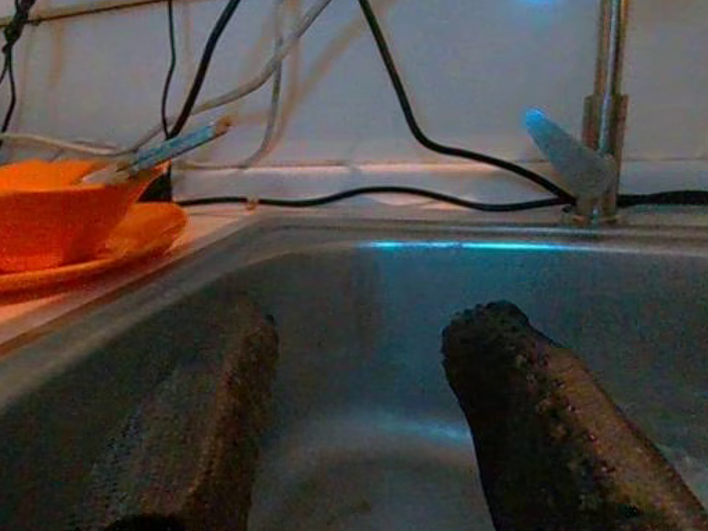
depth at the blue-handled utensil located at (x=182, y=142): 33.0 cm
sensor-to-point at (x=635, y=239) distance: 35.7 cm
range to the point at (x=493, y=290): 37.0 cm
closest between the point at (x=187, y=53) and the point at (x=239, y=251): the point at (x=239, y=251)
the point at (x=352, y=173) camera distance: 48.3 cm
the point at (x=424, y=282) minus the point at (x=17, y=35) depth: -12.9 cm
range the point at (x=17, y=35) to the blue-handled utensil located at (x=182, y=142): 31.5 cm
